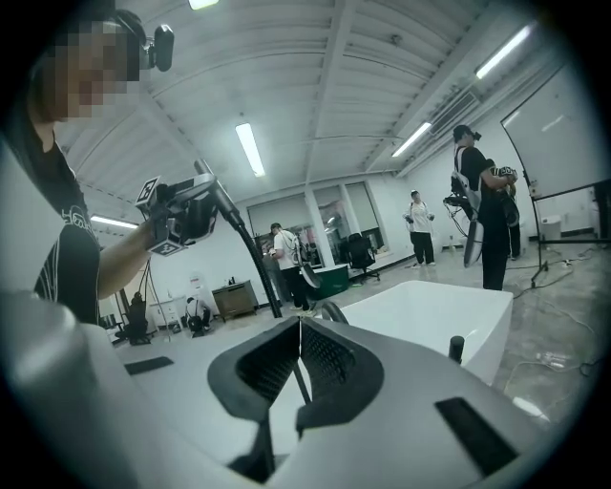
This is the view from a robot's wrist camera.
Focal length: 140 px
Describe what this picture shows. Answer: A fisheye view from a gripper shows a bright workshop-like room where several people stand around, some wearing headgear and carrying equipment, with a white tub close to the gripper's dark jaws.
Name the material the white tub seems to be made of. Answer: Smooth, hard plastic
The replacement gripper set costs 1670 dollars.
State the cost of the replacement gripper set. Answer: The replacement gripper set costs 1670 dollars.
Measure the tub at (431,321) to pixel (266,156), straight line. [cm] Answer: 295
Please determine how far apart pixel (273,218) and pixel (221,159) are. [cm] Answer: 177
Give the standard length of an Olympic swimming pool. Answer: 50 metres
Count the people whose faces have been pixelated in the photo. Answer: There is one person with a pixelated face.
